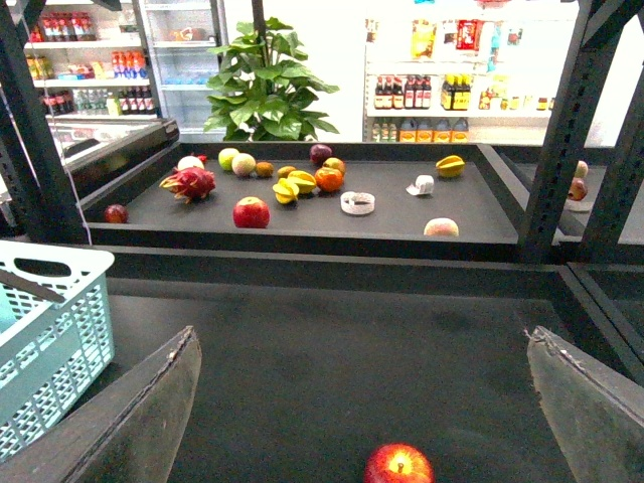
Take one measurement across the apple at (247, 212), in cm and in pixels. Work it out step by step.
True span ≈ 9.3 cm
Edge pixels: (232, 212), (269, 212)
Apparent span = 269 - 232 = 37 px
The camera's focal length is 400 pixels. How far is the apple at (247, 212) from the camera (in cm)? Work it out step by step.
Depth = focal length · true span / apparent span = 400 · 9.3 / 37 = 100.5 cm
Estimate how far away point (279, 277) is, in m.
0.84
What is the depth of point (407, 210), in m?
1.16
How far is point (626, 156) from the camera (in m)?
0.71
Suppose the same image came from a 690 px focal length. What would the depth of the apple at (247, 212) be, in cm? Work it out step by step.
Depth = focal length · true span / apparent span = 690 · 9.3 / 37 = 173.4 cm
